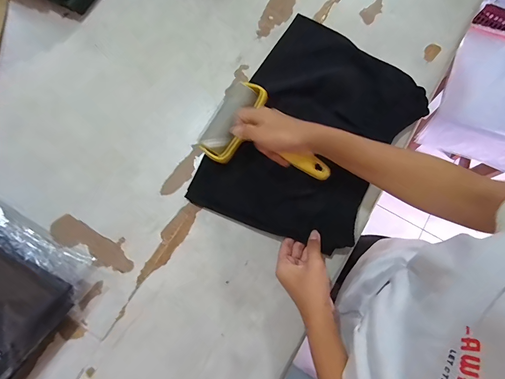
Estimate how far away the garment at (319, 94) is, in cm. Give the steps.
Edge pixels: (346, 37), (241, 223)
True size ≈ 31.2 cm
Size in the image = √((346 − 241)² + (223 − 37)²) = 214 px
Focal length ≈ 310 px
Distance = focal length × true size ÷ size in the image = 310 × 31.2 ÷ 214 = 45.2 cm
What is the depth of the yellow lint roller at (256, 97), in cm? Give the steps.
Edge pixels: (197, 147), (330, 168)
True size ≈ 17.8 cm
Size in the image = √((330 − 197)² + (168 − 147)²) = 135 px
Distance = focal length × true size ÷ size in the image = 310 × 17.8 ÷ 135 = 40.9 cm
